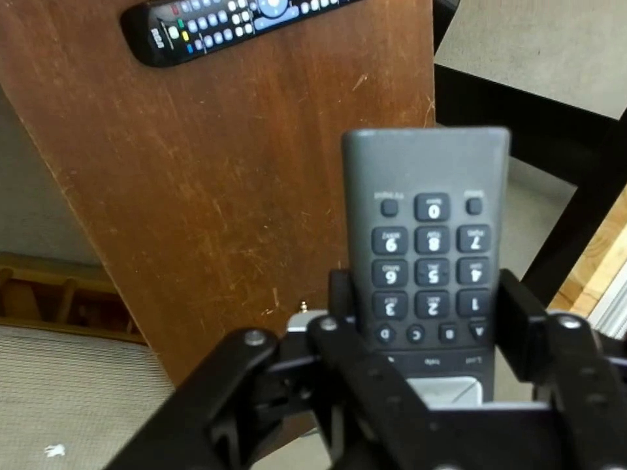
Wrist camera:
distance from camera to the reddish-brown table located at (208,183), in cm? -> Approximately 46.3 centimetres
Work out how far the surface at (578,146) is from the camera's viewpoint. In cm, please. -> Approximately 66.3 centimetres
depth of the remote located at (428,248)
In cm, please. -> Approximately 14.3 centimetres
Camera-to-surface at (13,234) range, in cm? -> Approximately 96.5 centimetres
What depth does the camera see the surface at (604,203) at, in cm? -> Approximately 61.9 centimetres
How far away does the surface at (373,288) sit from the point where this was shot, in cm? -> Approximately 14.7 centimetres
